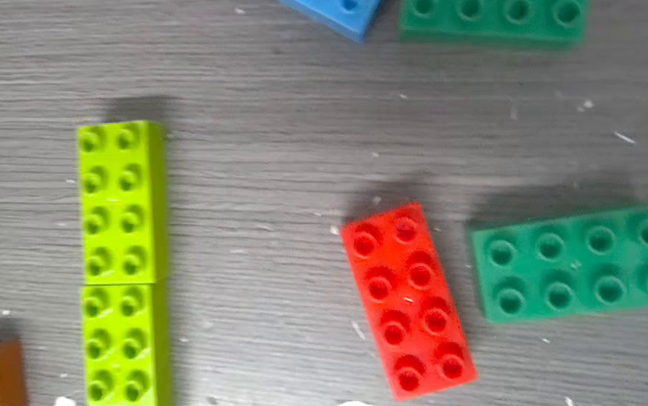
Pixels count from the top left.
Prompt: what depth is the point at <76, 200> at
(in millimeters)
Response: 225 mm.

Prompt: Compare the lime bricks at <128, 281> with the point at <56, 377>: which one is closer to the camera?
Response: The lime bricks at <128, 281>.

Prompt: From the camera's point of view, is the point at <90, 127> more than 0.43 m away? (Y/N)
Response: N.

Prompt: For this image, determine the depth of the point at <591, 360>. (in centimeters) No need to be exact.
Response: 20 cm.

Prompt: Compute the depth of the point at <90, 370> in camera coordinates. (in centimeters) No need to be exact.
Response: 21 cm.

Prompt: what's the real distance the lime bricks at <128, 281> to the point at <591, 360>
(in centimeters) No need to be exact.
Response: 18 cm.

